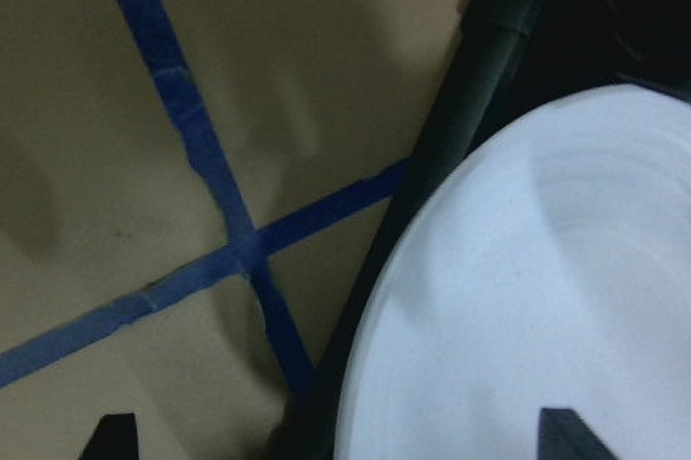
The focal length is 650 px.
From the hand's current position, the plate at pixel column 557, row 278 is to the right.
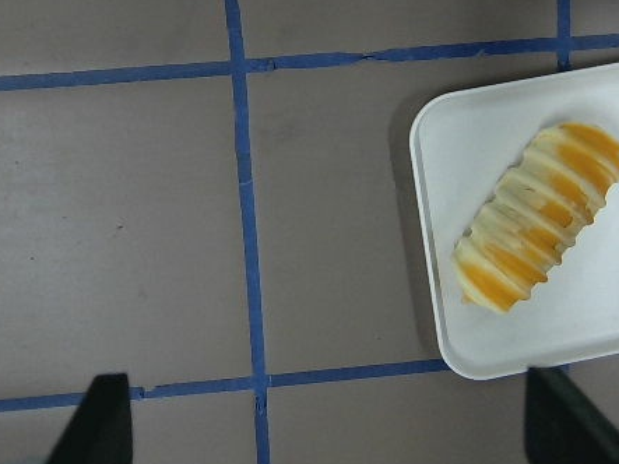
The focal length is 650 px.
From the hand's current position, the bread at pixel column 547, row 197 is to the right.
